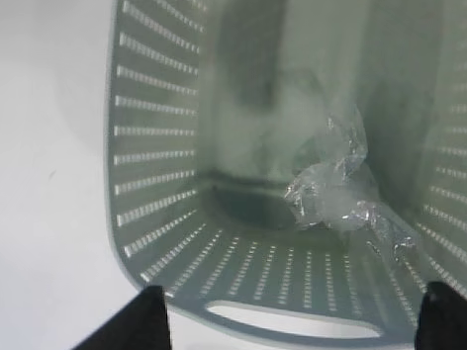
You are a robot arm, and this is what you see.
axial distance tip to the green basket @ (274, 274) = 10 cm
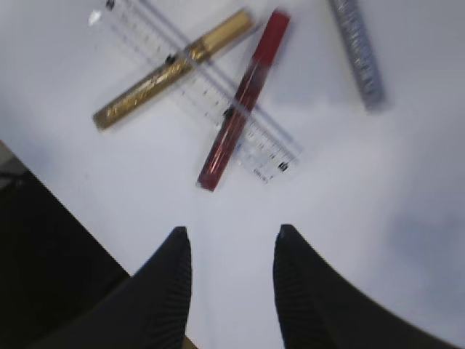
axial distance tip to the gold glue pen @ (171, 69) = 13 cm
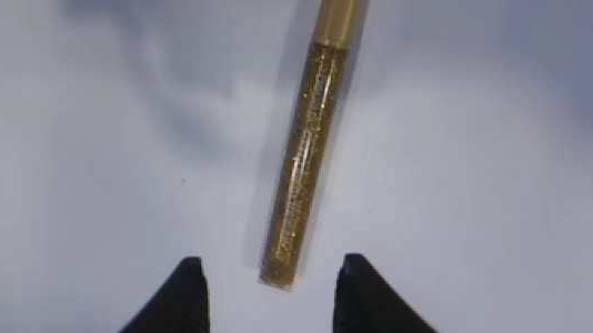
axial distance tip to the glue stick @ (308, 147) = 8 cm
